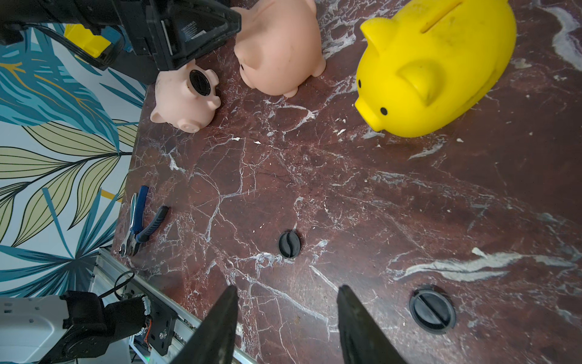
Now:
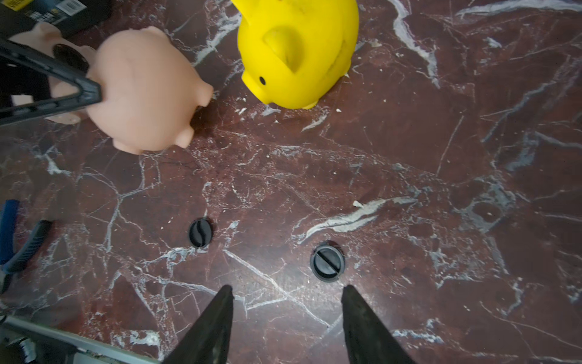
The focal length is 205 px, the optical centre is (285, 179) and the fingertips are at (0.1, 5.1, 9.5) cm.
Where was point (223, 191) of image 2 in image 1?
[315, 208]
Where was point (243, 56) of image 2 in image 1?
[363, 85]
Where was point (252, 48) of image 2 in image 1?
[379, 80]
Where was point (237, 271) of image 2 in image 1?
[323, 290]
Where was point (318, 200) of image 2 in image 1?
[424, 237]
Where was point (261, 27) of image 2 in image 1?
[396, 61]
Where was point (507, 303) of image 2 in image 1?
out of view
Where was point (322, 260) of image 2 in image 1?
[424, 305]
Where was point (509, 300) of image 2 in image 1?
out of view
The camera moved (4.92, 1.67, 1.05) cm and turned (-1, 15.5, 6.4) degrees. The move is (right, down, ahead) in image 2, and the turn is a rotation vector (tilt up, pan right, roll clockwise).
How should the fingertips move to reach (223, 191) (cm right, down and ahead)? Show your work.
Same point in image 1: (315, 208)
Lens distortion: small
Without the rotation = (315, 208) rotated by (1, -15.5, -6.4) degrees = (262, 204)
Parallax in x = 262 - 223 = 39 px
Pixels from centre = 262 - 285 = -23 px
Depth = (focal length × move right - pixels from centre × move ahead) / parallax = (205 × 4.92 - (-23) × 1.05) / 39 = (1008.6 - (-24.15)) / 39 = 1032.75 / 39 = 26.5 cm
Right of the camera = (x - centre x) × depth / focal length = (223 - 285) × 26.5 / 205 = -8.0 cm
Down from the camera = (y - centre y) × depth / focal length = (191 - 179) × 26.5 / 205 = 1.6 cm
Offset = (right, down, depth) - fingertips = (-8.0, 1.6, 26.5) - (0.1, 5.1, 9.5) = (-8.1, -3.5, 17.0) cm
Would closing now pinch that exact spot? no
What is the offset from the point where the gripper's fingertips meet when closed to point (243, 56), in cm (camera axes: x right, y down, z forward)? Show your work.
Same point in image 1: (363, 85)
Lens distortion: small
Without the rotation = (363, 85) rotated by (1, -15.5, -6.4) degrees = (294, 81)
Parallax in x = 294 - 243 = 51 px
Pixels from centre = 294 - 285 = 9 px
Depth = (focal length × move right - pixels from centre × move ahead) / parallax = (205 × 4.92 - 9 × 1.05) / 51 = (1008.6 - 9.45) / 51 = 999.15 / 51 = 19.6 cm
Right of the camera ≈ -4.1 cm
Down from the camera ≈ -11.0 cm
Offset = (right, down, depth) - fingertips = (-4.1, -11.0, 19.6) - (0.1, 5.1, 9.5) = (-4.2, -16.1, 10.1) cm
Would closing now pinch that exact spot? no
